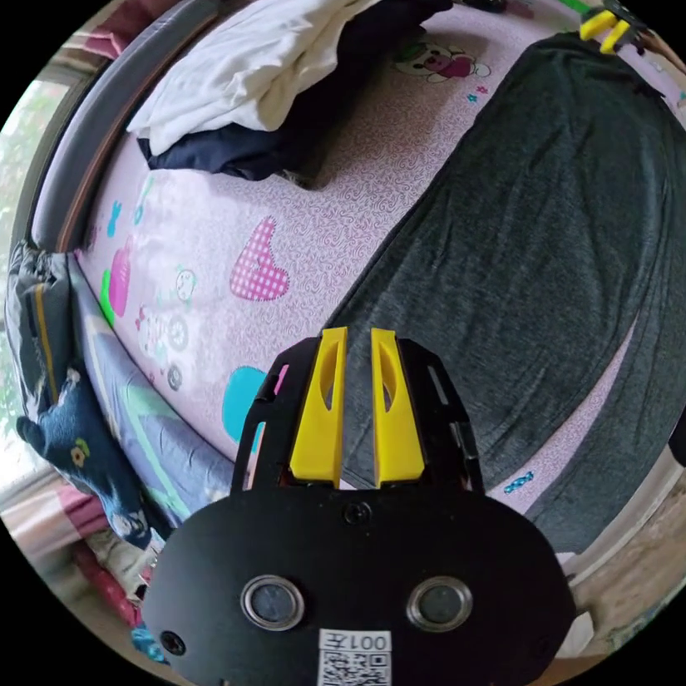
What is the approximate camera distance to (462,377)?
0.20 metres

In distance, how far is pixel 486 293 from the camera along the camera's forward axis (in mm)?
185

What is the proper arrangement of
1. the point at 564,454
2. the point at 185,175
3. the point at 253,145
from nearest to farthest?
the point at 253,145 → the point at 564,454 → the point at 185,175

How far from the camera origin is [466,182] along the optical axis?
168mm

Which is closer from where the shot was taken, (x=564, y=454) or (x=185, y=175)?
(x=564, y=454)

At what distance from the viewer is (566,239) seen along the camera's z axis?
0.15m

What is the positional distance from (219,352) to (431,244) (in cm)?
27.2

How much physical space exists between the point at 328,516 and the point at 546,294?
0.25m

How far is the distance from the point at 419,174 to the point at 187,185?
320 mm

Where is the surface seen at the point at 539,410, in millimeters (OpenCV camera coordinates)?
(205, 74, 186)

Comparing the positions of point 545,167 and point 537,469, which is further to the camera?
point 537,469

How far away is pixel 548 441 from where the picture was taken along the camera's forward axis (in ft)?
0.62

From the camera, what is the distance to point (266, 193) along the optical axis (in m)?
0.22

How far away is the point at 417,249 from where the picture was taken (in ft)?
0.64

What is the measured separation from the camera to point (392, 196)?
192 mm

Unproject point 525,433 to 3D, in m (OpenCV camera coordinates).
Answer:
(0.196, 0.102, 0.194)

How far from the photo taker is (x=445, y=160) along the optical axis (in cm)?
17.0

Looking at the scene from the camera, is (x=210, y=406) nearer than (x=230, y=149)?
No

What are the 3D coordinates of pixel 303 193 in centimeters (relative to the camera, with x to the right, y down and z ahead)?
(-4.4, -15.5, 21.3)

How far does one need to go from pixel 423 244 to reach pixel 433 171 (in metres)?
0.08

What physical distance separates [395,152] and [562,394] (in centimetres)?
30.8

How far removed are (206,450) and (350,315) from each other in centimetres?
29.0

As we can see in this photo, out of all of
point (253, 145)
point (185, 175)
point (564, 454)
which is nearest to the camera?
point (253, 145)
